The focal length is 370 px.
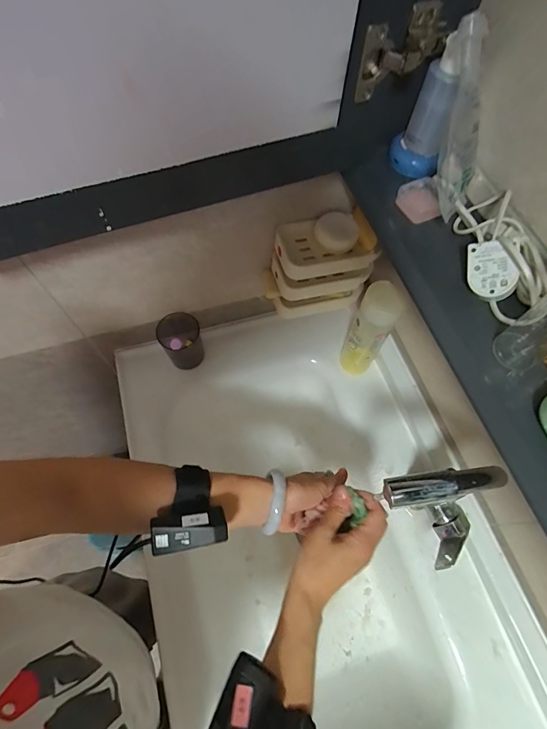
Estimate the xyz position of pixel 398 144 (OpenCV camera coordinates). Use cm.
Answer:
(14.8, -26.2, 43.8)

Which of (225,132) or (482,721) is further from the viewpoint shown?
(482,721)

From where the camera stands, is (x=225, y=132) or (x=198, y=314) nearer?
(x=225, y=132)

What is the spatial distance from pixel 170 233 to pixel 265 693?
49.2 centimetres

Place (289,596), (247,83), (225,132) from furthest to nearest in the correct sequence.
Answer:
1. (289,596)
2. (225,132)
3. (247,83)

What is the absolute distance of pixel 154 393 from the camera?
2.322ft

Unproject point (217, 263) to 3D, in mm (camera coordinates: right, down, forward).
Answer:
(-88, -158, 574)

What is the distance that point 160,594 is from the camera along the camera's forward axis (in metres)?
0.66

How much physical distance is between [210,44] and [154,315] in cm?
45.4

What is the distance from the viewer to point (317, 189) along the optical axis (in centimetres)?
50.2

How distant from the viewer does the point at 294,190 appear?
0.49 meters

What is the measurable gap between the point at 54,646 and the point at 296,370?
1.660 ft

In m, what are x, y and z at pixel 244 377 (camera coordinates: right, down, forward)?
(-0.056, 0.025, 0.709)

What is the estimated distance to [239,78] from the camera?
0.883 feet

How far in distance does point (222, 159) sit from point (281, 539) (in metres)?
0.60

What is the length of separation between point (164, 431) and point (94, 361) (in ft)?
0.61

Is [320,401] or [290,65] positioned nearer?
[290,65]

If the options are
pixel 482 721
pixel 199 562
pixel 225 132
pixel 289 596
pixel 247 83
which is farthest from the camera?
pixel 199 562

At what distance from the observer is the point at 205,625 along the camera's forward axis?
63.0 centimetres

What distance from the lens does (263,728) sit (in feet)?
0.94

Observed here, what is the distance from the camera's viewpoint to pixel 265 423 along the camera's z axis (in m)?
0.75

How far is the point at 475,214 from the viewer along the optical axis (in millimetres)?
409

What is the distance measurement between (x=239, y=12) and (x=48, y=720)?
501mm
